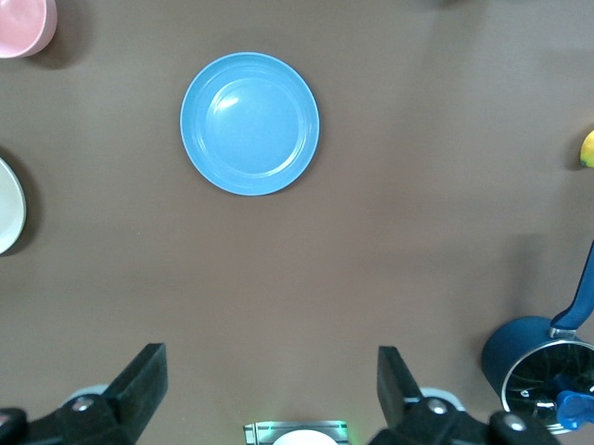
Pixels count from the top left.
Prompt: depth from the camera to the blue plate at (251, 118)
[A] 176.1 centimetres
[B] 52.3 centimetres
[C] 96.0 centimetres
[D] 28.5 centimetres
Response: [B] 52.3 centimetres

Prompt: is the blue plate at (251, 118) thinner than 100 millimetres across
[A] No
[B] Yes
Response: [A] No

